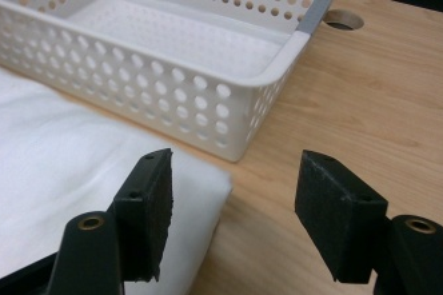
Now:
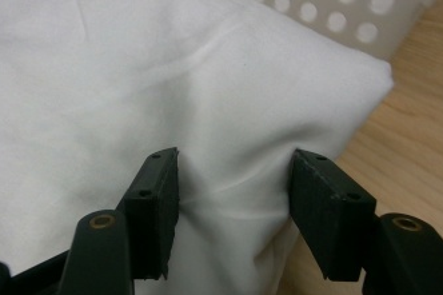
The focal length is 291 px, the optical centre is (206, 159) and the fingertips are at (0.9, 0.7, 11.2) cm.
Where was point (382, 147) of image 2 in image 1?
[247, 207]
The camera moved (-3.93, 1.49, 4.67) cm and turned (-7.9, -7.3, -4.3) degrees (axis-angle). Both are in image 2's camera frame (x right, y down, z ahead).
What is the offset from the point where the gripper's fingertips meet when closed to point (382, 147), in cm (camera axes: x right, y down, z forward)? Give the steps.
Same point in image 1: (247, 207)
Lens distortion: small
With the camera's turn undone = (247, 207) rotated by (7.9, 7.3, 4.3) degrees = (283, 172)
Parallax in x = 283 - 382 = -99 px
Pixels from centre = 283 - 206 = 77 px
Depth = (focal length * move right - pixels from centre * move ahead) / parallax = (291 * (-3.93) - 77 * 4.67) / (-99) = (-1143.63 - 359.59) / (-99) = -1503.22 / (-99) = 15.2 cm
Right of the camera = (x - centre x) * depth / focal length = (382 - 206) * 15.2 / 291 = 9.2 cm
Down from the camera = (y - centre y) * depth / focal length = (147 - 159) * 15.2 / 291 = -0.6 cm
From the fingertips = (right, down, depth) - fingertips = (9.2, -0.6, 15.2) - (0.9, 0.7, 11.2) = (8.3, -1.3, 4.0) cm
If I closed now, would that point be between the fingertips? no
